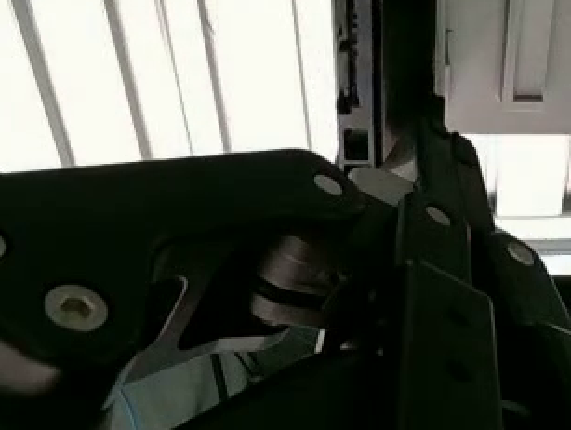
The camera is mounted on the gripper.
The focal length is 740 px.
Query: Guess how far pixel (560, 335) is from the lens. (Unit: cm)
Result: That's 9.7 cm.
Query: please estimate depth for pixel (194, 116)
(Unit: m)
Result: 0.346 m or so.
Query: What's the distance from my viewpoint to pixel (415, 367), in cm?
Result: The camera is 8.0 cm from pixel (415, 367).
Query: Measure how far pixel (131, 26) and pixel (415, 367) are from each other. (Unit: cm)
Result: That's roughly 27.7 cm.
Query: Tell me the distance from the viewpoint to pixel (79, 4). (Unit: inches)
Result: Roughly 12.8 in from the viewpoint.
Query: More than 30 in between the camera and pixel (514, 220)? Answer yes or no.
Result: no
